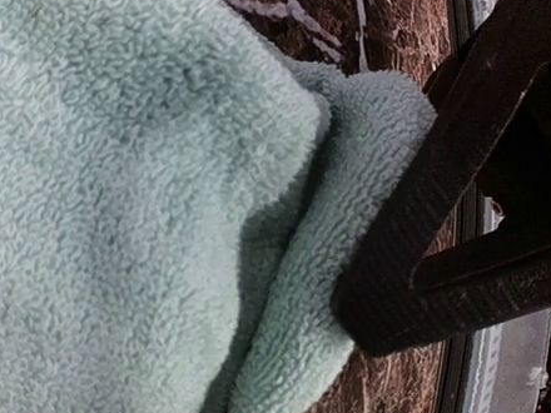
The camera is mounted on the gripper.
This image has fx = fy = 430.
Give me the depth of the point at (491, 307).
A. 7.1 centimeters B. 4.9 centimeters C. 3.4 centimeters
A. 7.1 centimeters
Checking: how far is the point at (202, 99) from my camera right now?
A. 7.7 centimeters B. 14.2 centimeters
A. 7.7 centimeters
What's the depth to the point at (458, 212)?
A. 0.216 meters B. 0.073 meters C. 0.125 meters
A. 0.216 meters
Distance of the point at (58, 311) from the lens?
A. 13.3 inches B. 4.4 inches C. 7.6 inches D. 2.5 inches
D. 2.5 inches
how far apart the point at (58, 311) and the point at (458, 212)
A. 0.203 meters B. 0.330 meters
A. 0.203 meters
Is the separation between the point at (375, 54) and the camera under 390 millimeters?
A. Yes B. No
A. Yes
